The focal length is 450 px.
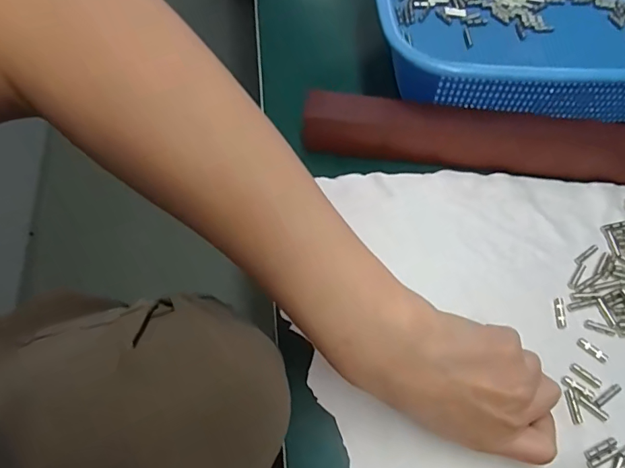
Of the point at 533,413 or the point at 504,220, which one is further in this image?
the point at 504,220

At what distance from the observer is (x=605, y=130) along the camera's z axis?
0.306m

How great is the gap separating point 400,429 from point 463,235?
5.53 inches

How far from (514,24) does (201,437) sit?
1.385 ft

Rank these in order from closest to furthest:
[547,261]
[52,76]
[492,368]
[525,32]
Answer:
[52,76]
[492,368]
[547,261]
[525,32]

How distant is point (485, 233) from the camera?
1.020 ft

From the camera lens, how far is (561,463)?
0.766 ft

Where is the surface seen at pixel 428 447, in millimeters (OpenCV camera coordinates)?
(67, 124, 247)

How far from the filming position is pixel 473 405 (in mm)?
202

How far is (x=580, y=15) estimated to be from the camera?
411mm

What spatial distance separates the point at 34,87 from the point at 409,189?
226mm

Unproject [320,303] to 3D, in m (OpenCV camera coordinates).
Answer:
(0.004, 0.029, 0.185)

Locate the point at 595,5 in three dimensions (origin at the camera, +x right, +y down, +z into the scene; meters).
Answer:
(0.280, -0.227, 0.415)

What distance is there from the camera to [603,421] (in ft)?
0.789

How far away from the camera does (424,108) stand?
32.2 centimetres

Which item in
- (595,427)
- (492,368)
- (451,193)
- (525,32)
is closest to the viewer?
(492,368)

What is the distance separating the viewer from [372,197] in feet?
1.077

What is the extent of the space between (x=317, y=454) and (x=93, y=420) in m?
0.112

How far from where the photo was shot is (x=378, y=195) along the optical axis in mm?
329

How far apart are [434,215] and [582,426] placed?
6.56 inches

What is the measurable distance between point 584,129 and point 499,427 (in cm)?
22.8

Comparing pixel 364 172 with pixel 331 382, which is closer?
pixel 331 382

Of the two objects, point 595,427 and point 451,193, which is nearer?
point 595,427
